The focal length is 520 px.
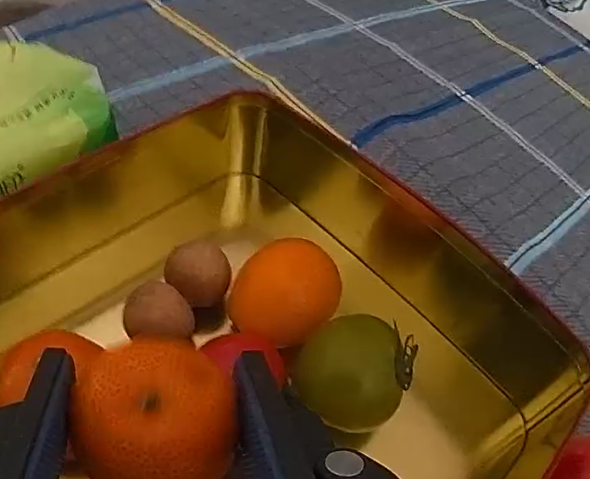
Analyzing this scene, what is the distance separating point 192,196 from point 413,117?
14.4 centimetres

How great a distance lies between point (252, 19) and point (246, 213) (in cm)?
19.4

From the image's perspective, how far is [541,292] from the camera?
223mm

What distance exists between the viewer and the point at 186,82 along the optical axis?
29.3 centimetres

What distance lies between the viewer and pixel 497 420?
18.0 centimetres

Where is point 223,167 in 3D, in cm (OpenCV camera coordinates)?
(-3.1, -3.2, 22.7)

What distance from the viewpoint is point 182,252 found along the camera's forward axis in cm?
18.4

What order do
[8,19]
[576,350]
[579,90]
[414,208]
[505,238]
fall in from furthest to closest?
[8,19] > [579,90] > [505,238] > [414,208] > [576,350]

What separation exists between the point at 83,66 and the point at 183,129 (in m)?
0.061

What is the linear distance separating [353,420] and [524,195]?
0.563 ft

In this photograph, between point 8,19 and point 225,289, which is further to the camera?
point 8,19

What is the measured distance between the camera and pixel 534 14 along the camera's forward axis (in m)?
0.446

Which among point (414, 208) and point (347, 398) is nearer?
point (347, 398)

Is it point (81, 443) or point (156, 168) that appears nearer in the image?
point (81, 443)

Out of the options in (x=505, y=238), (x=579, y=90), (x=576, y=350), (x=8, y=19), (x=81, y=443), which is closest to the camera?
(x=81, y=443)

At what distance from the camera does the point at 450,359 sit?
7.65 inches

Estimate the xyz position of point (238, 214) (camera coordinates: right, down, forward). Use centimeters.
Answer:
(-2.5, -1.1, 23.1)

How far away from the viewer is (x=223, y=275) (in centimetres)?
18.5

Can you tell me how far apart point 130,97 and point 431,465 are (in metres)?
0.241

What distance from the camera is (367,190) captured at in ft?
0.634

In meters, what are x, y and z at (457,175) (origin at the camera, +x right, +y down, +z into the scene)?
(0.087, -0.033, 0.267)

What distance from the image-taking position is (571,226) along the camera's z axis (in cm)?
25.6

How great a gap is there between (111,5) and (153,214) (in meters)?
0.235
